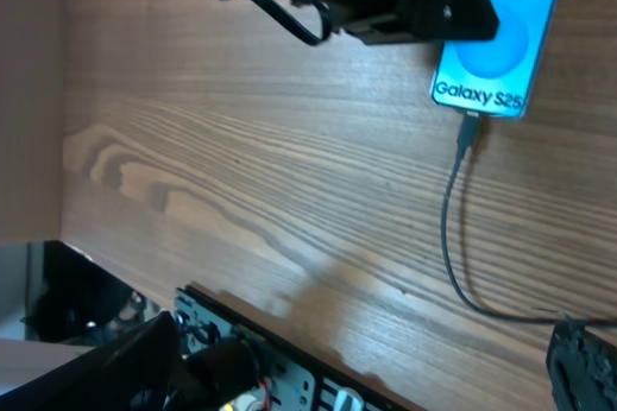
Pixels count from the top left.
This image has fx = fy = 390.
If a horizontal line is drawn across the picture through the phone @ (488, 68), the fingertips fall below it.
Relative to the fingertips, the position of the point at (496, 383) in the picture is lower.
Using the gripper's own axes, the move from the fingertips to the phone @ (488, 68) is 91 millimeters to the right, 39 millimeters up and 229 millimeters forward.
